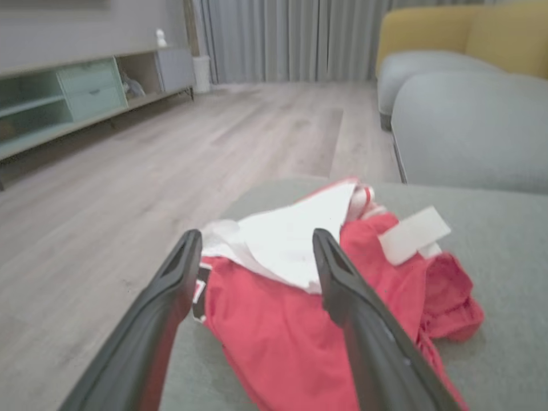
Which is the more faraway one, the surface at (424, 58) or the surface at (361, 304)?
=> surface at (424, 58)
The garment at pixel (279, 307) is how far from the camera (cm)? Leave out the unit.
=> 18
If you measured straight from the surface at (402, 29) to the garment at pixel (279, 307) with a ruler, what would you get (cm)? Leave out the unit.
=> 289
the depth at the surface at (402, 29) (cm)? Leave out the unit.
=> 240
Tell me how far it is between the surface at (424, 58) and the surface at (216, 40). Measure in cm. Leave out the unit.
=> 250
